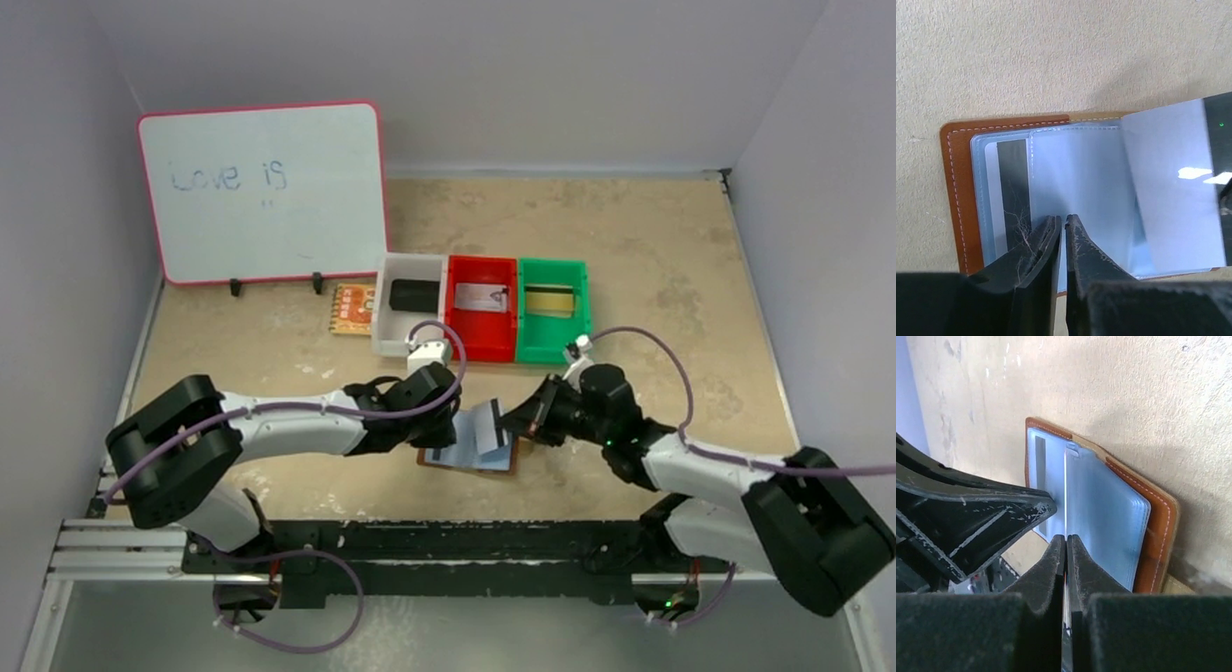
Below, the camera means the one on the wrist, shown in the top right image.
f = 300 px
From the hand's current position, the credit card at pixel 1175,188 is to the right.
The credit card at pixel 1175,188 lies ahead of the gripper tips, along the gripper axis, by 0.008 meters.
